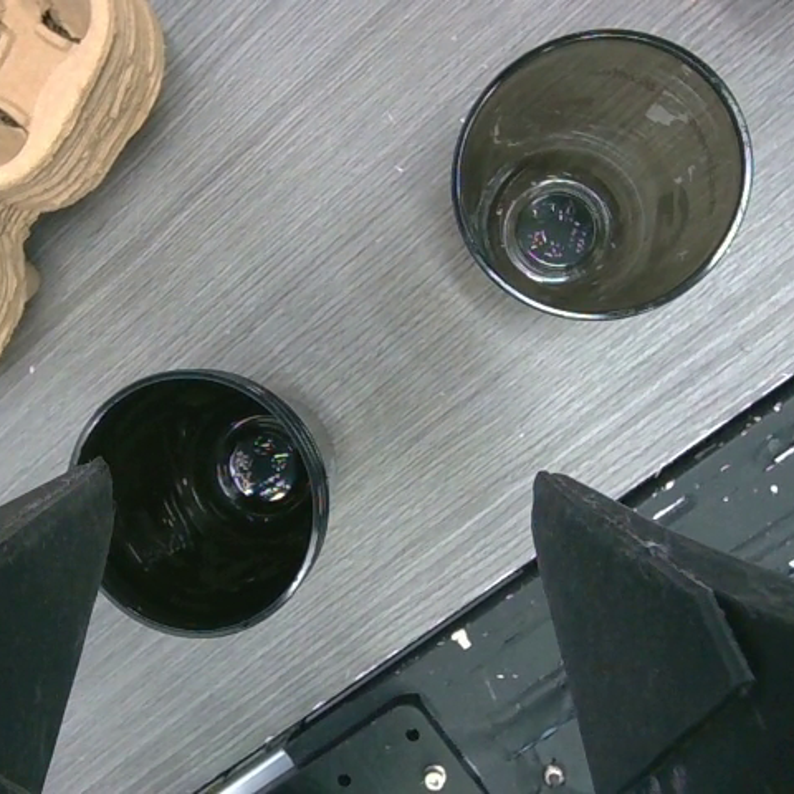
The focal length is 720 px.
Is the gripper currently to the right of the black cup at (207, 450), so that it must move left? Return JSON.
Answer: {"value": true}
